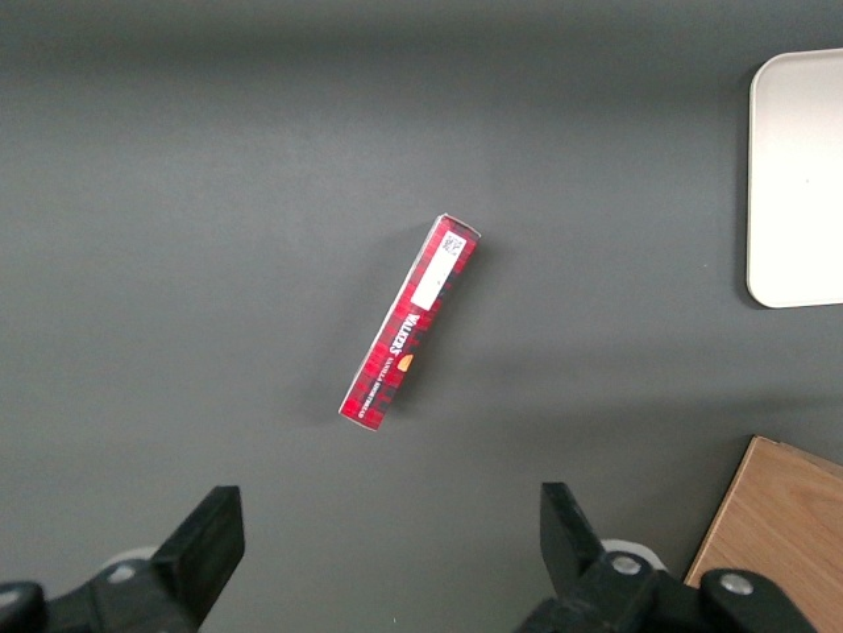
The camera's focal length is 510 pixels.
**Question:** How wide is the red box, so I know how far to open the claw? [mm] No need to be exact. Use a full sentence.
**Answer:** To grasp the red box, the gripper must open about 40 mm.

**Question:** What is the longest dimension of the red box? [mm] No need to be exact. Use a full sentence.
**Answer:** The span of the red box along its longest direction is 216 mm.

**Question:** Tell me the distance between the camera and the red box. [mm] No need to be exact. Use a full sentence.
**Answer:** The estimated depth of the red box from the camera is 483 mm.

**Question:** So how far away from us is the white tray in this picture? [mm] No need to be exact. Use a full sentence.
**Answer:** The photo places the white tray at a depth of 541 mm.

